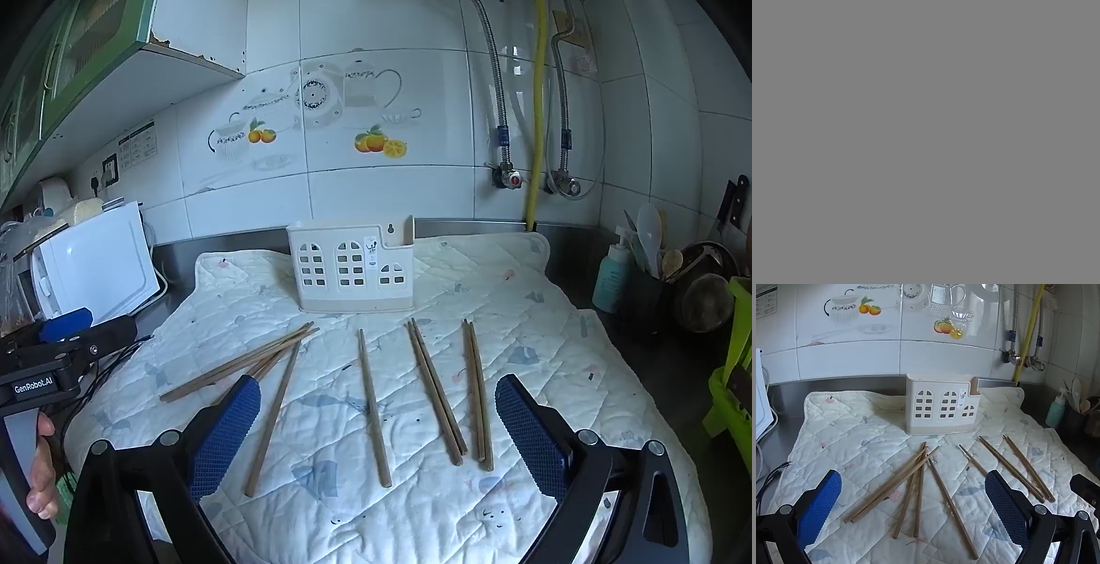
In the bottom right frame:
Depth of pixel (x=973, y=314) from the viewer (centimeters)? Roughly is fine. 49 centimeters.
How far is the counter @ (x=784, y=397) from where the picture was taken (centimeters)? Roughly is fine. 44 centimeters.
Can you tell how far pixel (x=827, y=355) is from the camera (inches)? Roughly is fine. 18 inches.
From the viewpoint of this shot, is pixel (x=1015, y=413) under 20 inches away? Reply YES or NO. NO.
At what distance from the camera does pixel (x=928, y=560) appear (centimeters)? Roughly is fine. 19 centimeters.
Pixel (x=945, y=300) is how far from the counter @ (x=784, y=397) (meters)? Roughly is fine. 0.61 meters.
